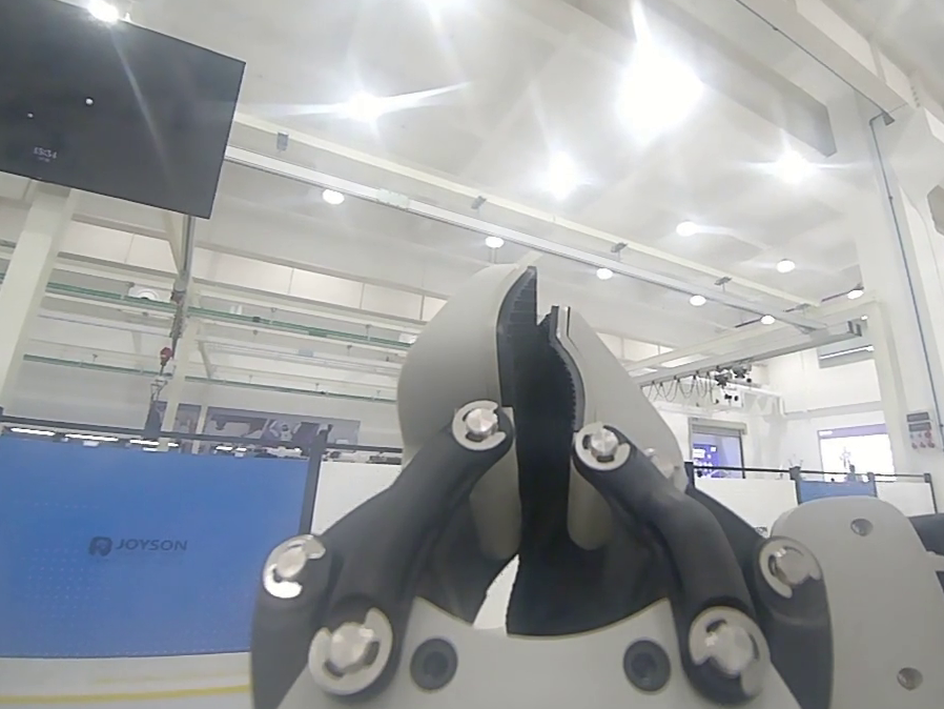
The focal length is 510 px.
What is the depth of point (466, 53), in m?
4.66
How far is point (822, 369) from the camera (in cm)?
772.5
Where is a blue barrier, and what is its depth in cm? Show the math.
Pixel: (86, 549)
Edges: (118, 656), (134, 449)
Span in pixels = √((134 − 118)² + (656 − 449)²) = 208 px
True span ≈ 94.9 cm
Depth = focal length × true span ÷ span in pixels = 510 × 94.9 ÷ 208 = 232.7 cm
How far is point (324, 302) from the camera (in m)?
7.08
